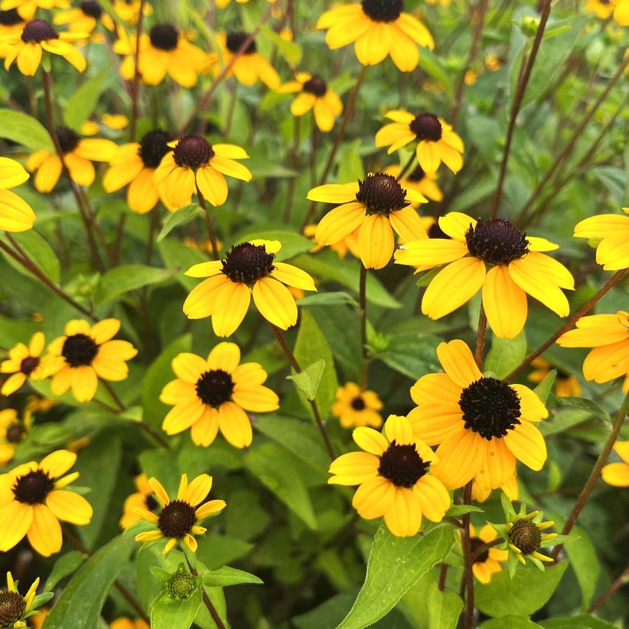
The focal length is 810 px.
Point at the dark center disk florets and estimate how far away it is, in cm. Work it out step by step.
Position in the image: (490, 408)
Edge pixels: (466, 387), (512, 428)
Size in pixels = √((512 − 466)² + (428 − 387)²) = 62 px
Actual size ≈ 1.6 cm
Distance = focal length × actual size / size in pixels = 810 × 1.6 / 62 = 20.9 cm
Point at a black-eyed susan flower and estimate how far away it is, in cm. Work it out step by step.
Position in the image: (494, 282)
Edge pixels: (396, 251), (572, 289)
Size in pixels = √((572 − 396)² + (289 − 251)²) = 180 px
Actual size ≈ 4.8 cm
Distance = focal length × actual size / size in pixels = 810 × 4.8 / 180 = 21.6 cm
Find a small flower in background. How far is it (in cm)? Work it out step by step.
Position in the image: (246, 283)
Edge pixels: (183, 303), (309, 276)
Size in pixels = √((309 − 183)² + (303 − 276)²) = 129 px
Actual size ≈ 3.6 cm
Distance = focal length × actual size / size in pixels = 810 × 3.6 / 129 = 22.6 cm
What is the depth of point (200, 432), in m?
0.261
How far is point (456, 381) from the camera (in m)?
0.213
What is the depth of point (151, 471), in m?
0.292
